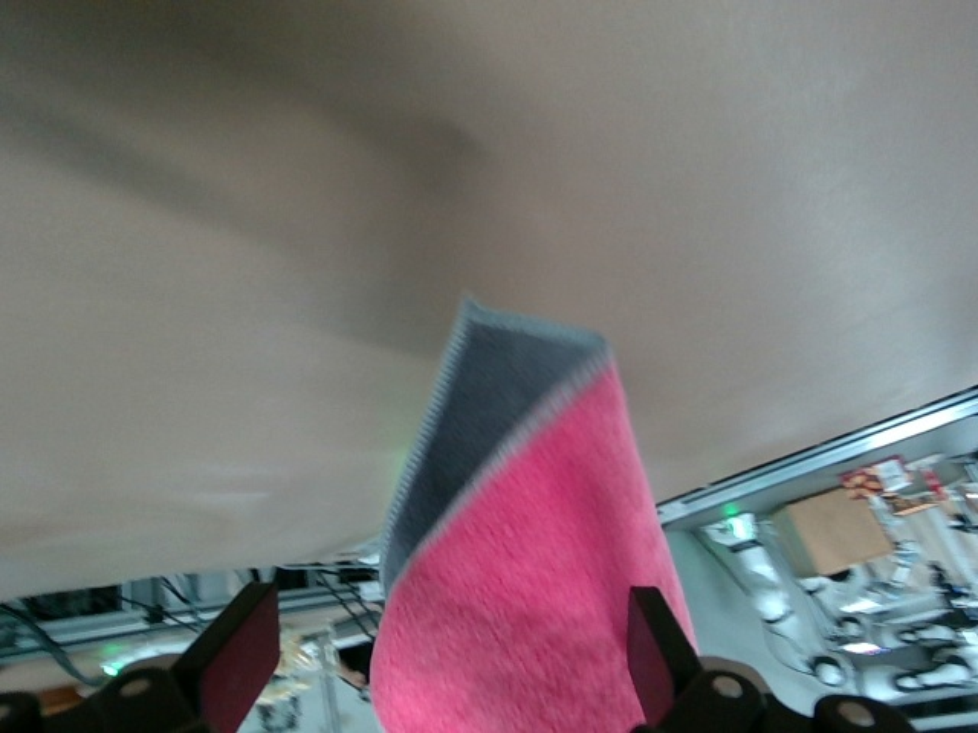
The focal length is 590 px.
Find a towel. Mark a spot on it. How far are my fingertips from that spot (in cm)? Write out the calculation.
Where the fingertips would meet: at (456, 596), depth ≈ 16.4 cm
Towel: at (527, 611), depth ≈ 18.0 cm
Forward = object depth - fingertip depth = 18.0 - 16.4 = 1.6 cm
Right of the fingertips ≈ 2.1 cm
Down from the fingertips ≈ 1.0 cm
Total distance = sqrt(forward^2 + right^2 + down^2) = sqrt(1.6^2 + 2.1^2 + 1.0^2) = 2.8 cm
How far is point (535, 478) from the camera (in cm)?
19.3
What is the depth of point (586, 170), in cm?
28.2
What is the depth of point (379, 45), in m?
0.197
